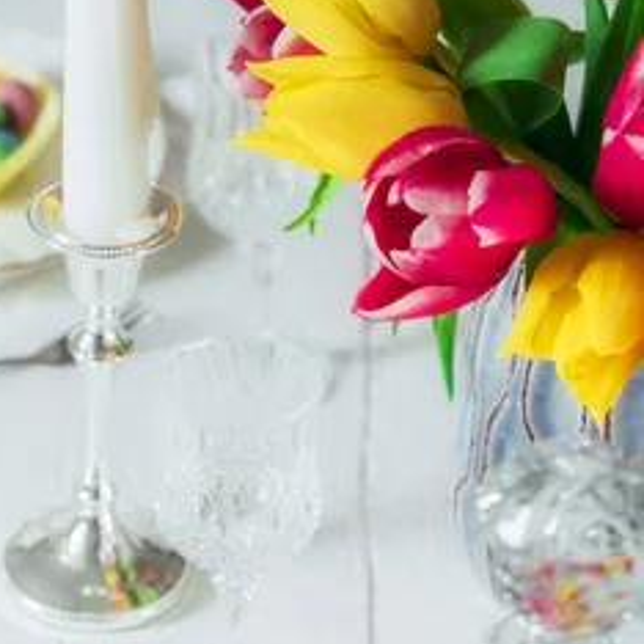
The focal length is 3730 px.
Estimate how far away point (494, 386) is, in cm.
128.2
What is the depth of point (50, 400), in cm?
145.2
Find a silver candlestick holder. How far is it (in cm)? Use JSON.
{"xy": [97, 529], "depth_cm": 137.3}
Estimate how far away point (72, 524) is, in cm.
137.9
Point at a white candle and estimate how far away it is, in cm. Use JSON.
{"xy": [105, 83], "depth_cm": 128.1}
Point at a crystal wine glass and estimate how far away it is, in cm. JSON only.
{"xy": [240, 535], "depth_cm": 128.0}
